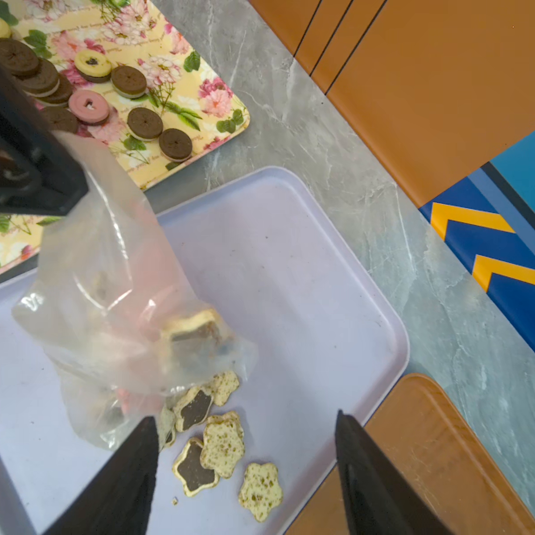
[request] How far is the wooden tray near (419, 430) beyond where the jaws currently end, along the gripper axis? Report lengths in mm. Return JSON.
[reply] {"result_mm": 113}
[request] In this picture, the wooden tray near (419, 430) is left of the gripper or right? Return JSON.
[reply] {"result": "right"}
